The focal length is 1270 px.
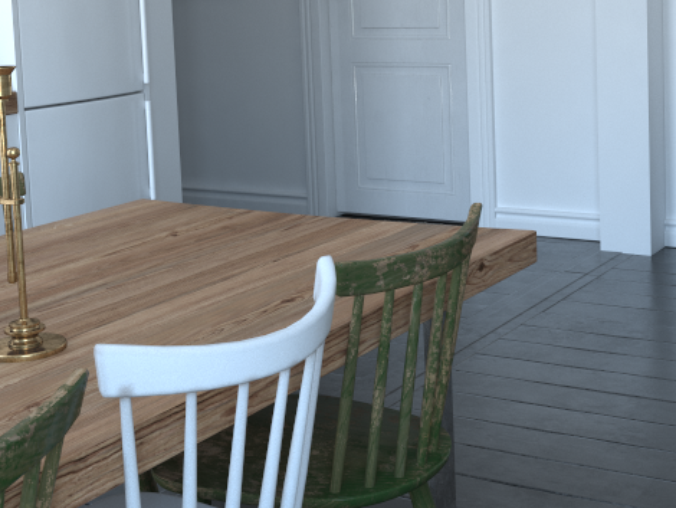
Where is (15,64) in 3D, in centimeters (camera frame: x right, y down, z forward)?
(-104, -62, 413)

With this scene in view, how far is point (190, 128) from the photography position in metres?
6.72

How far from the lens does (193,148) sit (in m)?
6.74

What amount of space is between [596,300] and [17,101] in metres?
2.14

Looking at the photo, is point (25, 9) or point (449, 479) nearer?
point (449, 479)

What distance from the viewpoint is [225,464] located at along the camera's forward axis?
2.15 metres

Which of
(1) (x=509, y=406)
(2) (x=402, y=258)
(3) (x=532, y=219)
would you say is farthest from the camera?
(3) (x=532, y=219)

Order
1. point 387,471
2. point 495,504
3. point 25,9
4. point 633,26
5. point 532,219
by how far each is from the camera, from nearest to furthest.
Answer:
point 387,471, point 495,504, point 25,9, point 633,26, point 532,219

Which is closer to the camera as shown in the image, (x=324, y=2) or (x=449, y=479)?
(x=449, y=479)

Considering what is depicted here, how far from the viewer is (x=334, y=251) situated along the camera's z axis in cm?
240

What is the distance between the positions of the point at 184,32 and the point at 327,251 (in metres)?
4.42

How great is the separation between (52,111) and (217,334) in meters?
2.56

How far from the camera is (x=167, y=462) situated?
2.17m

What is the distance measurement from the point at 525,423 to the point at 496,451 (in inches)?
7.8

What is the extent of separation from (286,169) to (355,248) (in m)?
4.04

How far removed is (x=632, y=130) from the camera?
517 cm

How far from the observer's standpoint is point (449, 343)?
2.09 m

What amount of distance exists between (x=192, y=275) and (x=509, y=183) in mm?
3647

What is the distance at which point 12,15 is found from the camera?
4087 mm

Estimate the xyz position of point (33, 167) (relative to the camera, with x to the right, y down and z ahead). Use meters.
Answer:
(-1.00, -0.29, 4.24)

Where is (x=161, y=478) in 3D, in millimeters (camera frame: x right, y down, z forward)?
(-278, 353, 2107)

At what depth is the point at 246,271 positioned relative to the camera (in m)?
2.29

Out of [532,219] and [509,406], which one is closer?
[509,406]
